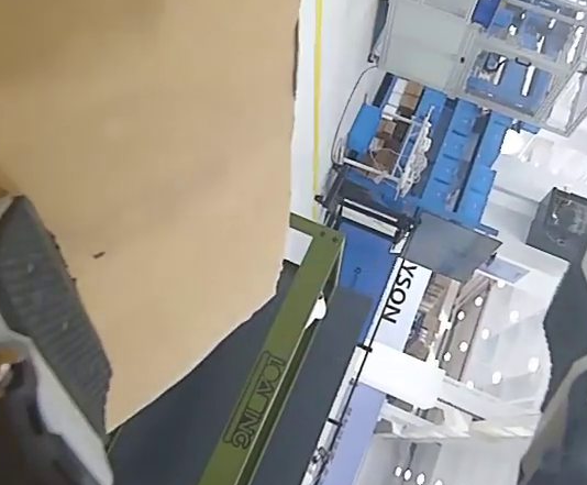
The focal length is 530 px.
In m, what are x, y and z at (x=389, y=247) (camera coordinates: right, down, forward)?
(1.119, 0.063, 6.085)

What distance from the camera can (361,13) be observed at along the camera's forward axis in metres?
3.886

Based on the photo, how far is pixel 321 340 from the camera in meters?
1.472

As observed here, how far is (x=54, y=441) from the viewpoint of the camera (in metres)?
0.079

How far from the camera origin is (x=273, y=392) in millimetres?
905

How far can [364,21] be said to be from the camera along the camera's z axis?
13.646ft

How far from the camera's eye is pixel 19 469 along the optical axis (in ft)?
0.240

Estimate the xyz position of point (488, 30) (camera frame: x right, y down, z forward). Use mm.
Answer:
(1681, -1825, 4344)

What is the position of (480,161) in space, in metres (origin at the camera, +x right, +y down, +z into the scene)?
(1.896, -0.820, 5.201)

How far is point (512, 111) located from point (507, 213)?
3.511ft

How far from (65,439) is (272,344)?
2.823 feet

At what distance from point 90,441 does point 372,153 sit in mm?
5806

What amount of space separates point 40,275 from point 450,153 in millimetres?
5559

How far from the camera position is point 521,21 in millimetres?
4442

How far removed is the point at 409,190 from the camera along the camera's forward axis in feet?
17.841

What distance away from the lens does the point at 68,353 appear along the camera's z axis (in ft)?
0.327

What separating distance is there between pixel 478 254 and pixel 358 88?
2008 millimetres

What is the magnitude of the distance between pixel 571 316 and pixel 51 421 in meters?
0.094
